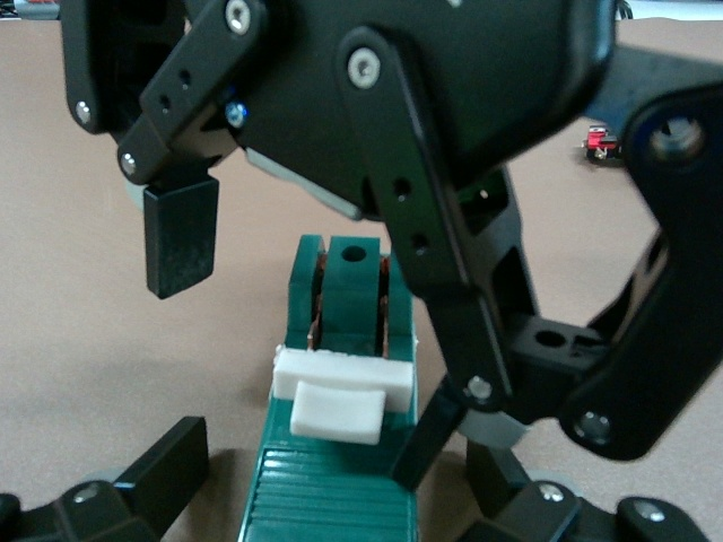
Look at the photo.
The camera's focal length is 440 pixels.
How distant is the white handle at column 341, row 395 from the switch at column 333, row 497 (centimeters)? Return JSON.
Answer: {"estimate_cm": 2.5}
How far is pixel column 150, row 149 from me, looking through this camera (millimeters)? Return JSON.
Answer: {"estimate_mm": 108}
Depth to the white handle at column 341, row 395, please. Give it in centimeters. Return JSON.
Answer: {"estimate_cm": 11.4}
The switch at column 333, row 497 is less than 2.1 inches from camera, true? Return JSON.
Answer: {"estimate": false}
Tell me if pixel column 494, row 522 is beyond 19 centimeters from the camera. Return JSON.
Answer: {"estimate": false}
